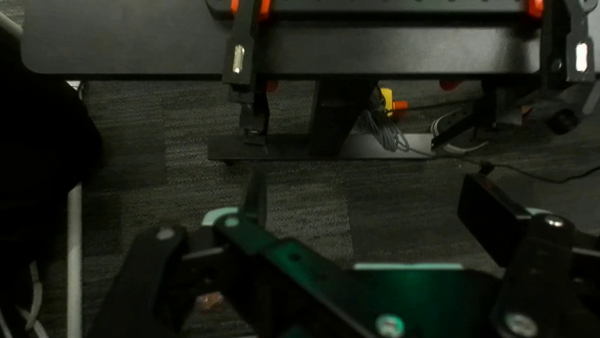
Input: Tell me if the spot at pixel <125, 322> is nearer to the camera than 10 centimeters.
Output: Yes
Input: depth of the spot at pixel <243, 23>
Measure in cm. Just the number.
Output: 28.2
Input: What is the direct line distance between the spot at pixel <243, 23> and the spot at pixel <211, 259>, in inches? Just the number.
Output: 8.8
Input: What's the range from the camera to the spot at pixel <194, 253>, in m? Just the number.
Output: 0.108
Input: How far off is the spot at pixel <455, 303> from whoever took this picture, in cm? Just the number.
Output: 8.3
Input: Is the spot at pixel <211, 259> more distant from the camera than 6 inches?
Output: No
